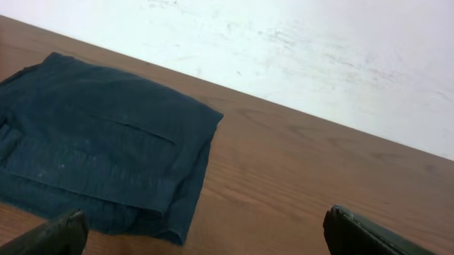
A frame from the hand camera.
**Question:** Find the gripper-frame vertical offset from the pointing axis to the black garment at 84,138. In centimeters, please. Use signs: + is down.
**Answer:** 5.5

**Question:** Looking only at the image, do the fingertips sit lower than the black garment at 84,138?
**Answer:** yes

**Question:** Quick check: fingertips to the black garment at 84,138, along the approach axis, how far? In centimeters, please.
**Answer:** 16.9

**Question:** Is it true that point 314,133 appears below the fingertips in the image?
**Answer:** no

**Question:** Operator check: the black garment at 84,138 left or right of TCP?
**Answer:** left

